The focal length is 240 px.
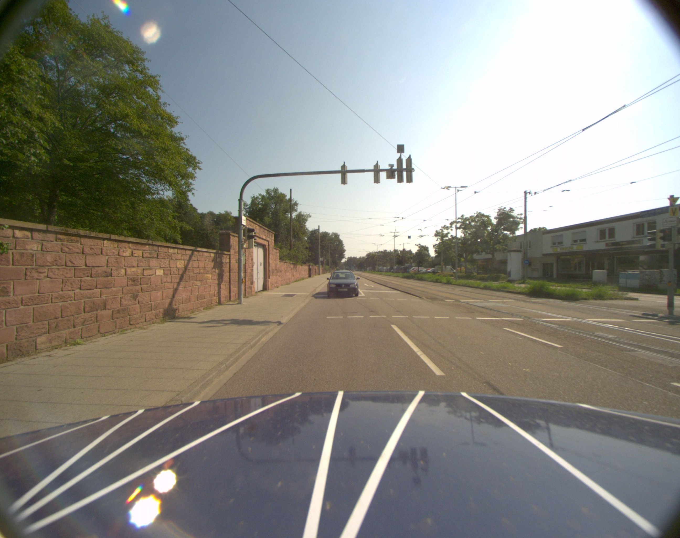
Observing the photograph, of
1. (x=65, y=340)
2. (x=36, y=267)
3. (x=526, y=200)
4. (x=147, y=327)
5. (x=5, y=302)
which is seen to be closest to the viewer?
(x=5, y=302)

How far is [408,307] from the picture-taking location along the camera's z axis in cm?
1031

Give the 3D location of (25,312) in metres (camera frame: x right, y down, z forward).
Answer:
(-4.80, 0.61, 3.63)

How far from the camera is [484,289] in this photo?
1846cm

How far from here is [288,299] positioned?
1237 cm

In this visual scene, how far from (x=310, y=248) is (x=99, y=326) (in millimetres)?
59250

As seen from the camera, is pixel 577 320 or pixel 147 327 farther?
pixel 577 320

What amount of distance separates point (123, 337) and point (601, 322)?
1336cm

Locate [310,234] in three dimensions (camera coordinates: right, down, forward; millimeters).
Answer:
(-9464, -11259, 73539)

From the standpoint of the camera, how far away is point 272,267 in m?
16.1

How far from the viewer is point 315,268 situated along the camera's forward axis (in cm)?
4567

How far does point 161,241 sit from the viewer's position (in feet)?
46.7

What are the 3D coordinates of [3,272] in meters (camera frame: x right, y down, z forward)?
(-4.80, 0.01, 3.40)

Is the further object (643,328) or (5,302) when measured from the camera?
(643,328)

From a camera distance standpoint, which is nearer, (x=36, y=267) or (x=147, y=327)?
(x=36, y=267)

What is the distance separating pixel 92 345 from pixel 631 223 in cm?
3883

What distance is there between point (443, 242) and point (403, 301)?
3480 centimetres

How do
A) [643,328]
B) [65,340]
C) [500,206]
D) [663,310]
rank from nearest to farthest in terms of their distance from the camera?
[65,340] < [643,328] < [663,310] < [500,206]

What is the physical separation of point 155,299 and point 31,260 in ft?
8.55

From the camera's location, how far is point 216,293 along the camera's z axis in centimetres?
912

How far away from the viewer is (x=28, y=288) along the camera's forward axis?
3.67 metres

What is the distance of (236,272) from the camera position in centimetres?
1067

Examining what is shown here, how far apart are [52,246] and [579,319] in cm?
1368
